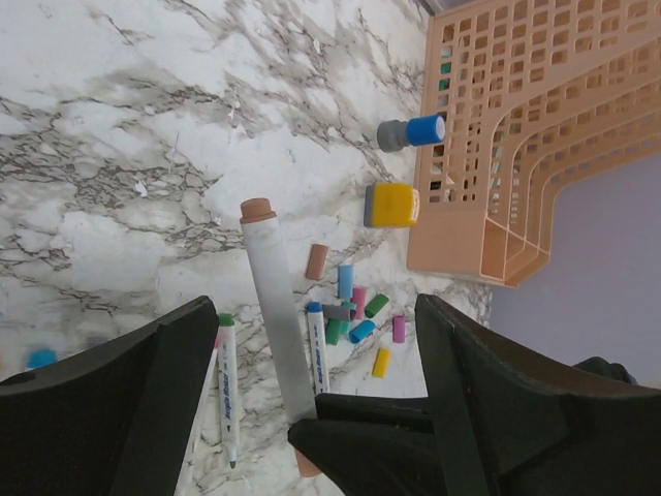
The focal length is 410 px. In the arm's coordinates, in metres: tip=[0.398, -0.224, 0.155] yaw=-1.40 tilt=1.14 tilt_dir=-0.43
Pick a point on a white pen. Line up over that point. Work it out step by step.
White pen: pixel (228, 384)
Where the gripper would land: (294, 301)
Error right in the image ≈ 0.058 m (measured in the arm's xy plane; from this camera angle, the point appears left of the landing spot)
Error up in the image ≈ -0.075 m
Image right, in the arm's axes = (cos(yaw), sin(yaw)) = (cos(-1.40), sin(-1.40)) = (0.170, -0.985)
Image up, in the arm's axes = (-sin(yaw), cos(yaw)) = (0.985, 0.170)
Move = error right × image right + error up × image up = 0.058 × (0.170, -0.985) + (-0.075) × (0.985, 0.170) = (-0.064, -0.070) m
New position = tip + move = (0.398, -0.224) + (-0.064, -0.070) = (0.334, -0.294) m
Length of the move = √((-0.064)² + (-0.070)²) = 0.095 m
Lined up before the move (within 0.02 m)? 0.095 ≥ 0.02, so no
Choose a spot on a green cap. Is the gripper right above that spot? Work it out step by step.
Green cap: pixel (228, 319)
Where the gripper would land: (294, 301)
Error right in the image ≈ 0.058 m (measured in the arm's xy plane; from this camera angle, the point appears left of the landing spot)
Error up in the image ≈ -0.029 m
Image right, in the arm's axes = (cos(yaw), sin(yaw)) = (cos(-1.40), sin(-1.40)) = (0.170, -0.985)
Image up, in the arm's axes = (-sin(yaw), cos(yaw)) = (0.985, 0.170)
Move = error right × image right + error up × image up = 0.058 × (0.170, -0.985) + (-0.029) × (0.985, 0.170) = (-0.019, -0.062) m
New position = tip + move = (0.398, -0.224) + (-0.019, -0.062) = (0.379, -0.286) m
Length of the move = √((-0.019)² + (-0.062)²) = 0.065 m
Lined up (within 0.02 m)? 0.065 ≥ 0.02, so no
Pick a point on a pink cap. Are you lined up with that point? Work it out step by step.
Pink cap: pixel (398, 320)
Where the gripper would land: (294, 301)
Error right in the image ≈ 0.290 m
Error up in the image ≈ -0.065 m
Image right, in the arm's axes = (cos(yaw), sin(yaw)) = (cos(-1.40), sin(-1.40)) = (0.170, -0.985)
Image up, in the arm's axes = (-sin(yaw), cos(yaw)) = (0.985, 0.170)
Move = error right × image right + error up × image up = 0.290 × (0.170, -0.985) + (-0.065) × (0.985, 0.170) = (-0.015, -0.297) m
New position = tip + move = (0.398, -0.224) + (-0.015, -0.297) = (0.383, -0.521) m
Length of the move = √((-0.015)² + (-0.297)²) = 0.297 m
Lined up (within 0.02 m)? 0.297 ≥ 0.02, so no
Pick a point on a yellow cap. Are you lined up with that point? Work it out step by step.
Yellow cap: pixel (379, 371)
Where the gripper would land: (294, 301)
Error right in the image ≈ 0.253 m
Error up in the image ≈ -0.115 m
Image right, in the arm's axes = (cos(yaw), sin(yaw)) = (cos(-1.40), sin(-1.40)) = (0.170, -0.985)
Image up, in the arm's axes = (-sin(yaw), cos(yaw)) = (0.985, 0.170)
Move = error right × image right + error up × image up = 0.253 × (0.170, -0.985) + (-0.115) × (0.985, 0.170) = (-0.070, -0.269) m
New position = tip + move = (0.398, -0.224) + (-0.070, -0.269) = (0.328, -0.493) m
Length of the move = √((-0.070)² + (-0.269)²) = 0.278 m
Lined up (within 0.02 m)? 0.278 ≥ 0.02, so no
